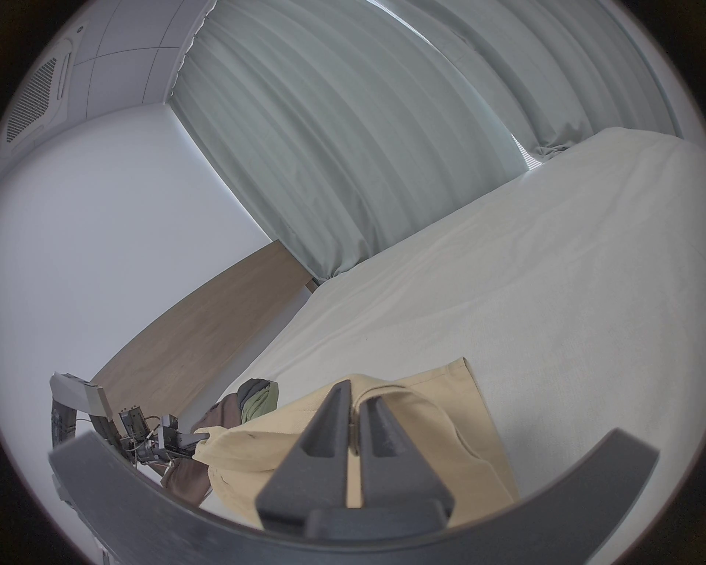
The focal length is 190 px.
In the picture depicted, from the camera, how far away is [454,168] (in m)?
0.721

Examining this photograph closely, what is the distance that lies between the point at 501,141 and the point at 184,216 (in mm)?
1775

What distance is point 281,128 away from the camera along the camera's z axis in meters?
0.868

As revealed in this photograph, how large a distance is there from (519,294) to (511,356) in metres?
0.105

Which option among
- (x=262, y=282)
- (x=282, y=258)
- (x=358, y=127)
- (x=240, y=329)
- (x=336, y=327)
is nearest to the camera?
(x=336, y=327)

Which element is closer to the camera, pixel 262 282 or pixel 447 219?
pixel 447 219

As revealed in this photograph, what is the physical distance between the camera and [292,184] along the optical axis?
1071 millimetres

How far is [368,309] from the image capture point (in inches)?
21.00

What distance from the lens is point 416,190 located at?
2.790 ft

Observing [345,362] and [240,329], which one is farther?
[240,329]

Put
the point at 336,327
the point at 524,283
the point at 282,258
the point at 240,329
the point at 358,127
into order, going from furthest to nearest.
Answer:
the point at 282,258
the point at 240,329
the point at 358,127
the point at 336,327
the point at 524,283

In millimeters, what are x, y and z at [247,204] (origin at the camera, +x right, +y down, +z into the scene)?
(-766, -576, 1227)

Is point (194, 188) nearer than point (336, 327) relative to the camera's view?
No

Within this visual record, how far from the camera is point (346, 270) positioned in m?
1.251

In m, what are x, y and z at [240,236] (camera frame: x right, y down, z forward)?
(-0.791, -0.328, 1.208)

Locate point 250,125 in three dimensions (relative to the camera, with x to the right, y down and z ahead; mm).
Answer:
(-657, -1022, 921)

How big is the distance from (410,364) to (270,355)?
67.5 centimetres

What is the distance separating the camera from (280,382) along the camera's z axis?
49.0cm

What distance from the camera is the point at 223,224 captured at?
113.8cm

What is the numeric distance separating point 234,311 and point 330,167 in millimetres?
951

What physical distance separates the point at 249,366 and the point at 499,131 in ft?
4.998

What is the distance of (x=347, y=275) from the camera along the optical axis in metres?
1.116

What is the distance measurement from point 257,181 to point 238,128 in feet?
1.383
